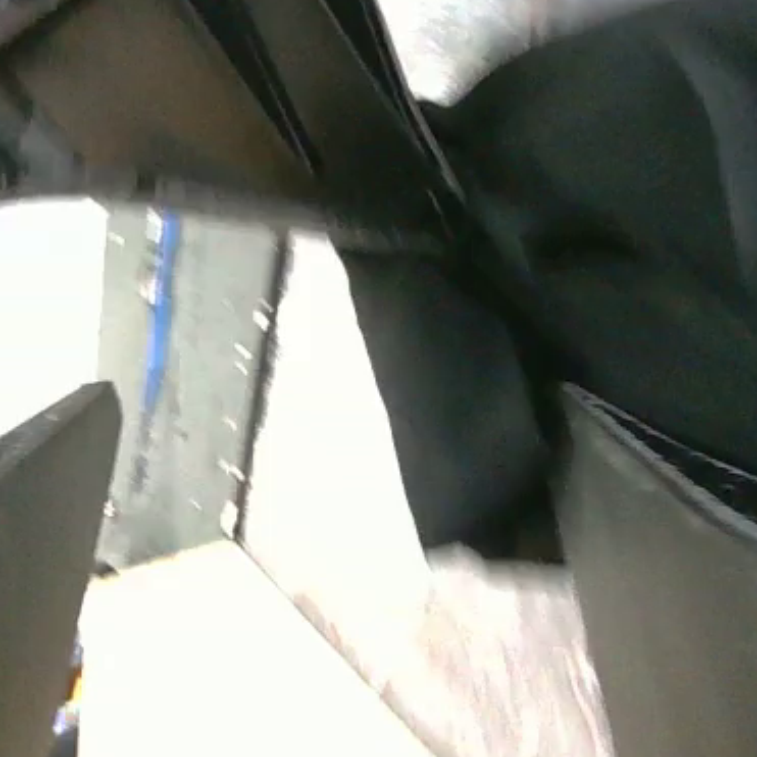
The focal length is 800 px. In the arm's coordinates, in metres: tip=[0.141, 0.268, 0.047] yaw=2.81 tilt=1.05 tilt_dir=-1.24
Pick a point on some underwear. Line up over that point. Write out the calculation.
Underwear: at (751, 194)
Where the gripper would land: (395, 393)
Gap right in the image: about 0.063 m
Gap up in the image: about 0.040 m
Image right, in the arm's axes = (cos(yaw), sin(yaw)) = (cos(2.81), sin(2.81)) = (-0.946, 0.326)
Image up, in the arm's axes = (-sin(yaw), cos(yaw)) = (-0.326, -0.946)
Move = gap right * image right + gap up * image up = 0.063 * (-0.946, 0.326) + 0.040 * (-0.326, -0.946) = (-0.073, -0.017) m
Goal = tip + move = (0.141, 0.268) + (-0.073, -0.017) = (0.068, 0.251) m
Distance to move = sqrt((-0.073)^2 + (-0.017)^2) = 0.075 m
Lined up before the move (within 0.02 m)? 0.075 >= 0.02, so no
